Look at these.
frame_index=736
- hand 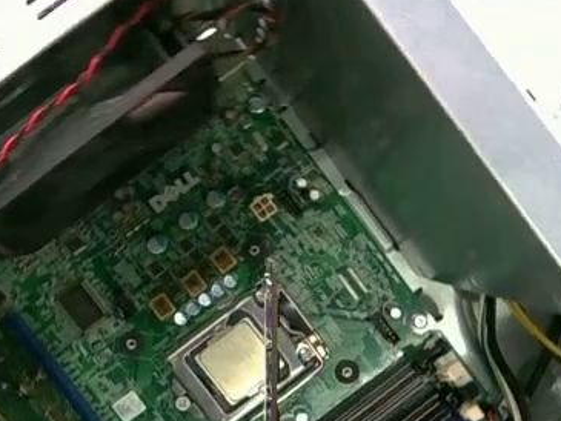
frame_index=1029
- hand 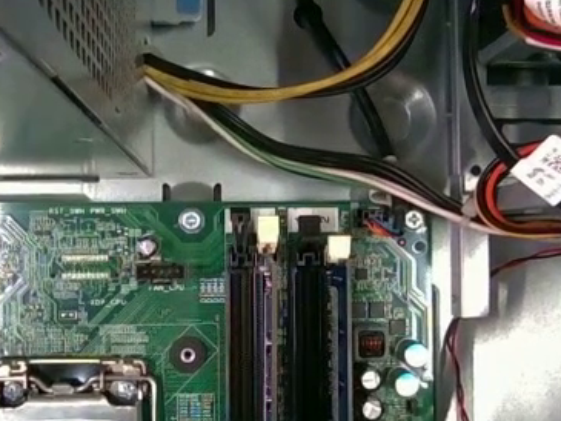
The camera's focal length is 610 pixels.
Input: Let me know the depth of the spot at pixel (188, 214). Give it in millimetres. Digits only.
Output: 196
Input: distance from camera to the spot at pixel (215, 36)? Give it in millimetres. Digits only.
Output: 212
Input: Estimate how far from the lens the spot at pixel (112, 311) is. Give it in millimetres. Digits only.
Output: 192
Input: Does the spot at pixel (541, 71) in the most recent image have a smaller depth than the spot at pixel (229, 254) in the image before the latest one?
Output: yes
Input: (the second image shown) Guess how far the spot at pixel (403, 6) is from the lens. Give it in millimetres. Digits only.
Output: 151
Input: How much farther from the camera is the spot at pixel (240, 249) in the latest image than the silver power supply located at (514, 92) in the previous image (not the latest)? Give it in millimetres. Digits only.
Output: 32
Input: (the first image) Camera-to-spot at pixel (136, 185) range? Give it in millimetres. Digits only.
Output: 292
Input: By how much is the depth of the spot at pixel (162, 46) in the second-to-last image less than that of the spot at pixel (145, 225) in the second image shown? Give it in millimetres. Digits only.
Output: 38
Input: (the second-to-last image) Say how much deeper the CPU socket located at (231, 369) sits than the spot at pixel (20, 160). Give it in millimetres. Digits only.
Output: 140
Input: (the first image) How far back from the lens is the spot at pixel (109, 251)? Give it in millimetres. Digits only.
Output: 290
